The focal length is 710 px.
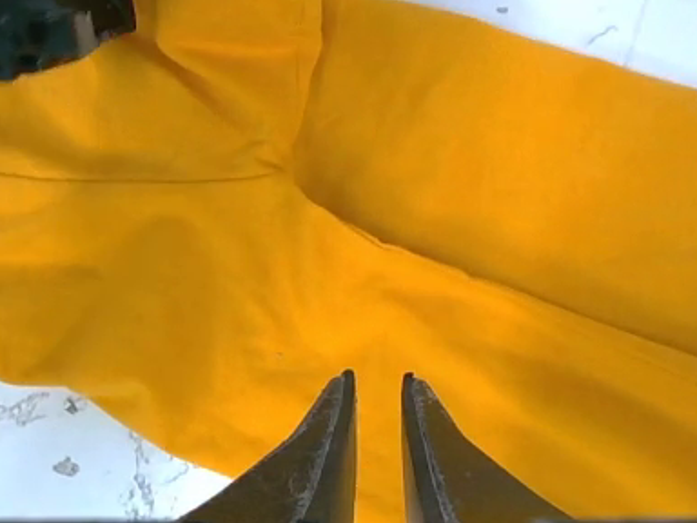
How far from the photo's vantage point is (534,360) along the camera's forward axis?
258mm

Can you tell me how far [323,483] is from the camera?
0.090 metres

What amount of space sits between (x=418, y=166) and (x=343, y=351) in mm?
77

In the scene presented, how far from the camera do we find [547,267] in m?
0.263

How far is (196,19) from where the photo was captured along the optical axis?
0.878 feet

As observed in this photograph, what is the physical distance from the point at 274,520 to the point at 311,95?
23.0 centimetres

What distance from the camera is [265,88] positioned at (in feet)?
0.916

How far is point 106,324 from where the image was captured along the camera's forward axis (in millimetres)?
287

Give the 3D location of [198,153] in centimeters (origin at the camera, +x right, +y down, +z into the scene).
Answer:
(-5.7, -4.1, 27.9)

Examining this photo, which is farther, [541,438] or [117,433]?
[117,433]

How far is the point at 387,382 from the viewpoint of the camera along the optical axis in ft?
0.876

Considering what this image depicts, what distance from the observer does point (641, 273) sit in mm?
257

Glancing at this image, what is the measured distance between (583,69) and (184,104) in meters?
0.154

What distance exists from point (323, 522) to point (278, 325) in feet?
0.652

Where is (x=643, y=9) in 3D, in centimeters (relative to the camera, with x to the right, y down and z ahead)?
(11.5, -9.8, 27.3)

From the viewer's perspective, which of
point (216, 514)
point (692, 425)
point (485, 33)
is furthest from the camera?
point (485, 33)

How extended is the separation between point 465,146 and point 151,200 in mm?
124

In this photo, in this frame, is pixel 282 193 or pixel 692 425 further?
pixel 282 193

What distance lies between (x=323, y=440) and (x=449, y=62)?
20.5cm

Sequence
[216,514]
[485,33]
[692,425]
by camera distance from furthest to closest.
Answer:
1. [485,33]
2. [692,425]
3. [216,514]

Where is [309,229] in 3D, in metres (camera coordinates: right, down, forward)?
(-0.015, -0.012, 0.278)

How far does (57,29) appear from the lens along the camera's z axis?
0.576 ft

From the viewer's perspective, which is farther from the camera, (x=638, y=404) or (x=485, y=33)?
(x=485, y=33)
